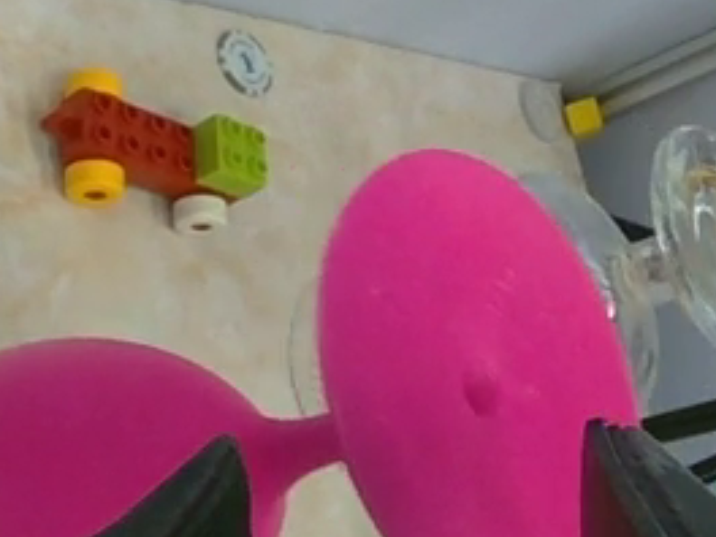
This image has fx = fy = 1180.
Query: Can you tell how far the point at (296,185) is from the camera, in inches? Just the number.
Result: 27.1
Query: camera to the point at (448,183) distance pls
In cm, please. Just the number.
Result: 18.1
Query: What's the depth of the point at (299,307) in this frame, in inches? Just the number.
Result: 26.1
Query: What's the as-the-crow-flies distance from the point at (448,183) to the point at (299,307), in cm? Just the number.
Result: 48.4
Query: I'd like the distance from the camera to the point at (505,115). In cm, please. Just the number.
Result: 89.4
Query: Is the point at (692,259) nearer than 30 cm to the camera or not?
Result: yes
